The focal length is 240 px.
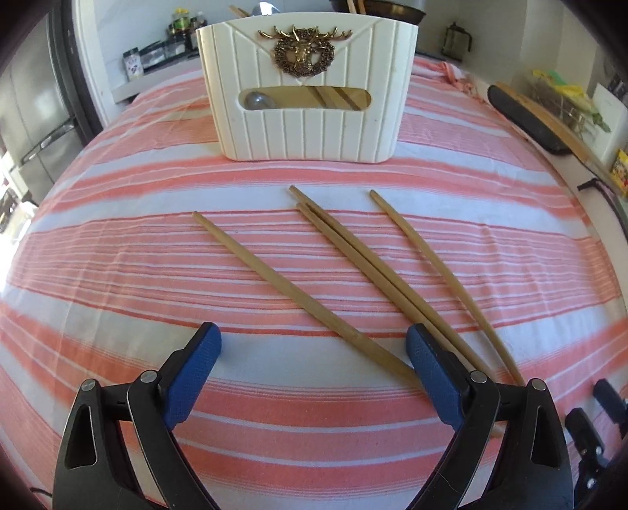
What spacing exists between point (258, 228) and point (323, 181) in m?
0.06

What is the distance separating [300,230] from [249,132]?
9.6 centimetres

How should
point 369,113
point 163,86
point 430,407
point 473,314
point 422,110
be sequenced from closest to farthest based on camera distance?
point 430,407 < point 473,314 < point 369,113 < point 422,110 < point 163,86

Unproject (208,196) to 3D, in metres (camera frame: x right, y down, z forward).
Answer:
(-0.078, -0.048, 0.167)

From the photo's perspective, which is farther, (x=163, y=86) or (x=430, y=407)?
(x=163, y=86)

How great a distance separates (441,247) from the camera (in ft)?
0.47

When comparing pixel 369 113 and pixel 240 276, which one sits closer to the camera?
pixel 240 276

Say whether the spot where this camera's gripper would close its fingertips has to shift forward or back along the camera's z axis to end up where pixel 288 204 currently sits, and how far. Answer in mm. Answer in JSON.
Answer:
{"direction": "forward", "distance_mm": 30}

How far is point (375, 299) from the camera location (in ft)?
0.40

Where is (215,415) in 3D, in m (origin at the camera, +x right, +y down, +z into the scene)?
(-0.045, 0.073, 0.090)

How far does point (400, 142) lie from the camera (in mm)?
213

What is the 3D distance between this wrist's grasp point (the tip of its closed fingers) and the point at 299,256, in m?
0.04

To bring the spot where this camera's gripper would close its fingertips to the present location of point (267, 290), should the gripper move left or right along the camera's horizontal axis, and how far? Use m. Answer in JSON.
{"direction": "left", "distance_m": 0.023}

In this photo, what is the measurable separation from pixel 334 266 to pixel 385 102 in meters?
0.12

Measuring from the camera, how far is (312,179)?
0.17 meters

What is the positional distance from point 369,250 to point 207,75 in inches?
6.77

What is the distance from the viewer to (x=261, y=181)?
17.5 cm

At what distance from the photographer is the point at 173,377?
0.07 metres

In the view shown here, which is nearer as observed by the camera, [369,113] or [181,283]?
[181,283]

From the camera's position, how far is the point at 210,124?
0.788ft

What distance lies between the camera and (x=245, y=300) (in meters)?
0.12

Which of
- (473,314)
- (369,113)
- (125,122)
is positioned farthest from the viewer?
(125,122)

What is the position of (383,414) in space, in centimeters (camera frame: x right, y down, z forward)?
(3.2, 7.0, 9.1)

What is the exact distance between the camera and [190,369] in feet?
0.25

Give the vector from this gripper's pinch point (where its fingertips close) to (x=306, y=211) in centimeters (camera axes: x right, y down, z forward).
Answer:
(-0.3, -6.6, 2.2)

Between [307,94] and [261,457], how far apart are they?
21.5 centimetres

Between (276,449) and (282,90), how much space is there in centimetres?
21.1
